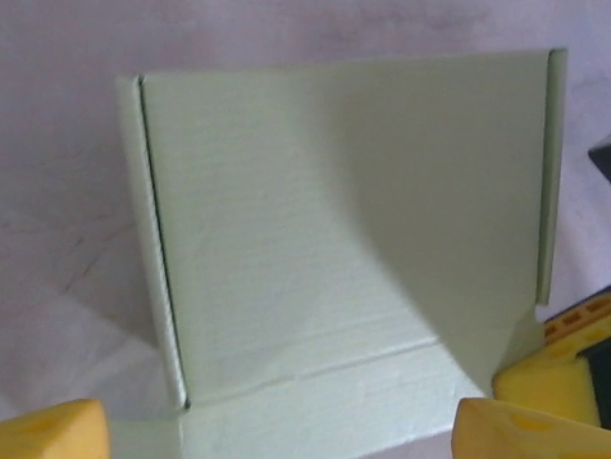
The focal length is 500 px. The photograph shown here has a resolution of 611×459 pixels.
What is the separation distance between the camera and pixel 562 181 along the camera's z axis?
0.415 m

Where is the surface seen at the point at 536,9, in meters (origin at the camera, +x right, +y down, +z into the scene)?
(0.206, -0.197, 0.462)

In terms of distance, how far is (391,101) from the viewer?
0.519ft

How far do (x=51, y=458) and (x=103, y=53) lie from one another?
0.177 metres

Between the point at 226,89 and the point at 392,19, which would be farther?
the point at 392,19

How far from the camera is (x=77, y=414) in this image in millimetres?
79

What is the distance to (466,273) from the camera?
0.185 metres

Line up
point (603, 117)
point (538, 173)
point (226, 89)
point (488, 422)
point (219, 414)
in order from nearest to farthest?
point (488, 422) → point (226, 89) → point (219, 414) → point (538, 173) → point (603, 117)

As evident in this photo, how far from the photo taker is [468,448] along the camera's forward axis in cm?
8.9

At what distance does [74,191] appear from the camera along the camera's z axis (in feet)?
0.601

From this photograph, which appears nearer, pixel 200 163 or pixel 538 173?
pixel 200 163

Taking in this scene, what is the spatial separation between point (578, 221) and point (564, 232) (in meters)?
0.028

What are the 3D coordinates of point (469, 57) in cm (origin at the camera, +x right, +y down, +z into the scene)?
(5.3, -5.6, 16.5)

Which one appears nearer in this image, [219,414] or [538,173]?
[219,414]

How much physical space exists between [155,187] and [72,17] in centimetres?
11.1

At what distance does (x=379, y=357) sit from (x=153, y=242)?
0.295 feet

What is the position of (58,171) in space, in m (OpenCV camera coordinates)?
(-0.092, -0.022, 0.181)

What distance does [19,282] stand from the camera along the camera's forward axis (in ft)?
0.541

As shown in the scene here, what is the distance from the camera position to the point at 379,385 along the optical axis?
18.2cm

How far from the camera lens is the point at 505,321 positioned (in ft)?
0.649

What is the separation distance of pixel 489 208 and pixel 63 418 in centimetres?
15.3

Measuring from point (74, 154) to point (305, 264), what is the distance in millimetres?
100

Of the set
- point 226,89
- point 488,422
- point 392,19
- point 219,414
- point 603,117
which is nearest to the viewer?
point 488,422
